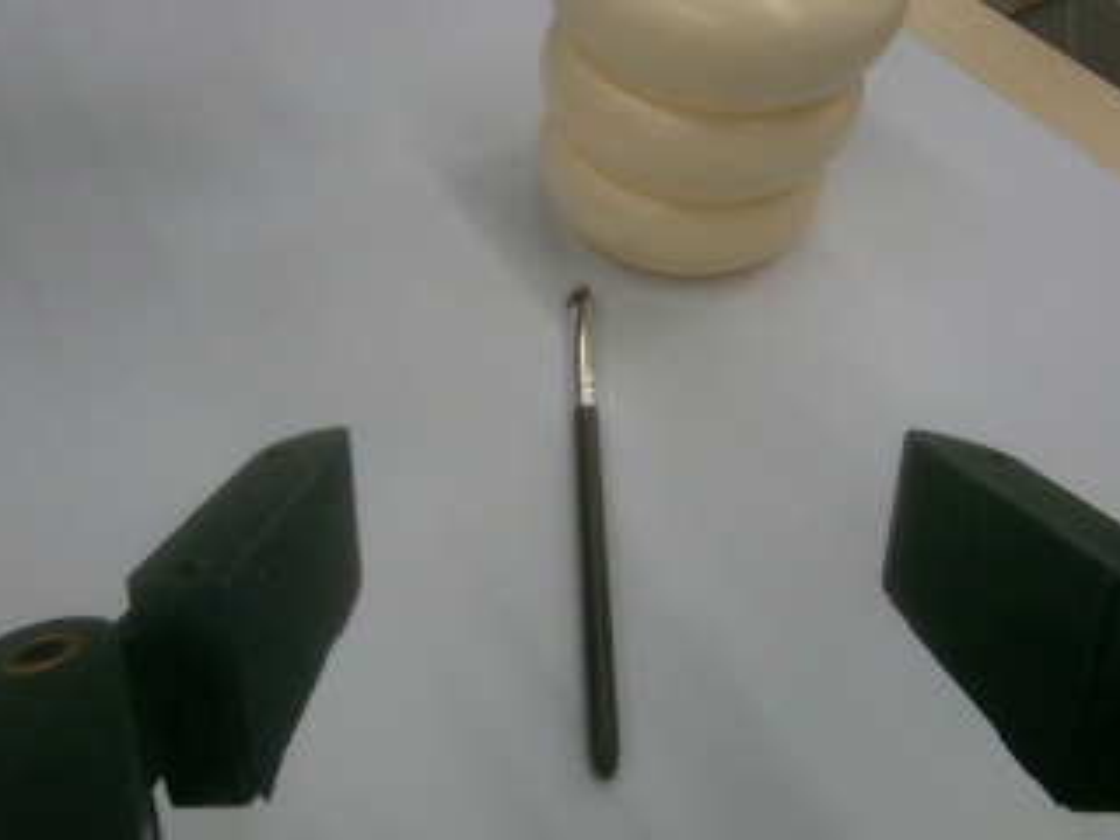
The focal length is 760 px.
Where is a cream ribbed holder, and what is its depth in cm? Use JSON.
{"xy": [698, 89], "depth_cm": 20.2}
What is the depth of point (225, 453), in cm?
22.0
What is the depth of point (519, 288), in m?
0.260
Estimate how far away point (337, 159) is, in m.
0.289
